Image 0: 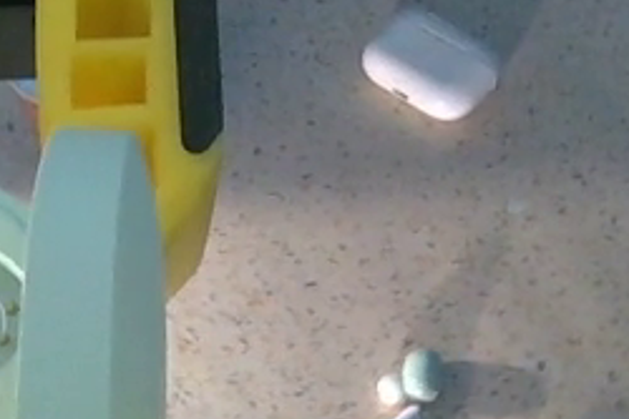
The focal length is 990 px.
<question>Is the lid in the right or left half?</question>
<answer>left</answer>
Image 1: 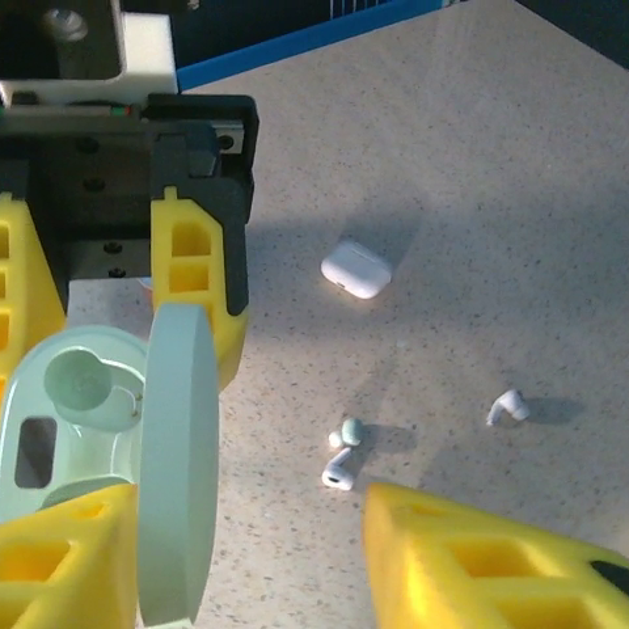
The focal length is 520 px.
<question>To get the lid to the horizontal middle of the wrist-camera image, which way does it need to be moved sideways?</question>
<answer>right</answer>
